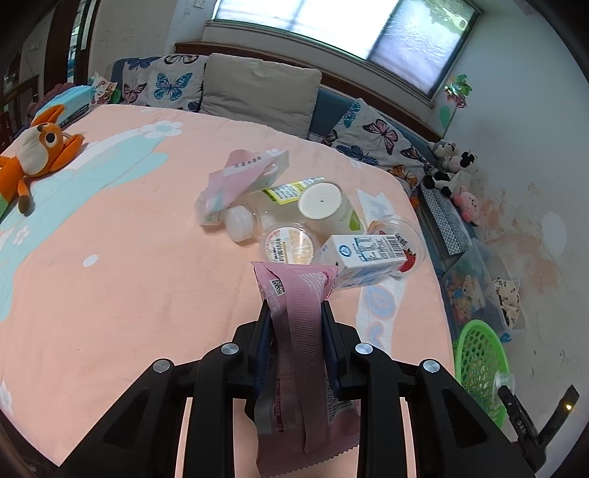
If the photo is revealed on screen with a downward wipe, which of the paper cup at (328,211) or the pink snack wrapper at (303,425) shows up first?
the paper cup
Judging sizes from this photo as if everything were the same distance away, would you underestimate or overestimate the size of the paper cup relative to the pink snack wrapper?
underestimate
